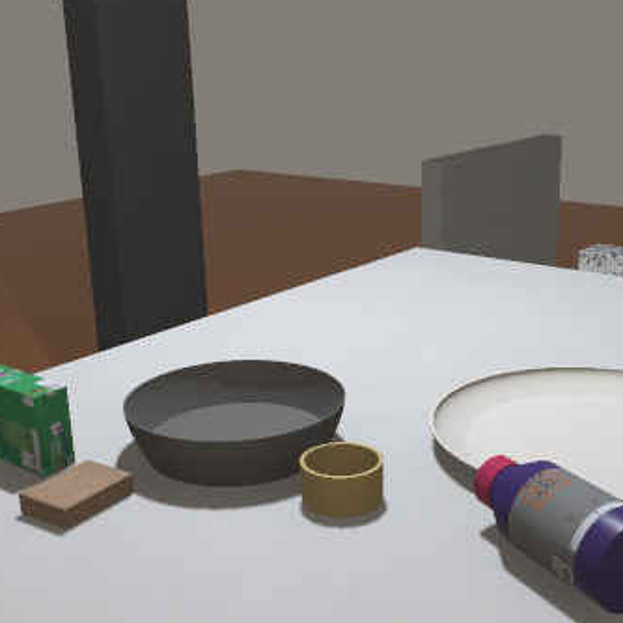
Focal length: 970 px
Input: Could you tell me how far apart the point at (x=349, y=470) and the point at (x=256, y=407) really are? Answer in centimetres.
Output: around 13.1 centimetres
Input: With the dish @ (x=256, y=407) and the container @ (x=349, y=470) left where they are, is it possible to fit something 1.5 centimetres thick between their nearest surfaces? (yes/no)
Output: no
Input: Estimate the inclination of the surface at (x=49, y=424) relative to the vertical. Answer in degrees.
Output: around 0°
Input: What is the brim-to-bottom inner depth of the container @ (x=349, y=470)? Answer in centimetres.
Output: around 2.3 centimetres
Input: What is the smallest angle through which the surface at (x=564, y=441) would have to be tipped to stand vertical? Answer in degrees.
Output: around 90°
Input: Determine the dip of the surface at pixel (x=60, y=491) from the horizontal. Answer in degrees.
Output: around 0°
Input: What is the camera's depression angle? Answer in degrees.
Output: around 16°
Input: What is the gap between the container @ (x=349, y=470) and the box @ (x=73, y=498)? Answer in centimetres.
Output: around 10.5 centimetres
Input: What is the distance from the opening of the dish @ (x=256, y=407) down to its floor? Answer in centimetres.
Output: around 3.0 centimetres
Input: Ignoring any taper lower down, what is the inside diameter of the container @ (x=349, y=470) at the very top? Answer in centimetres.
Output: around 4.5 centimetres
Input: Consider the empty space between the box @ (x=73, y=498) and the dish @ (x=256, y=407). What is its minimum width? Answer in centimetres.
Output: around 2.0 centimetres
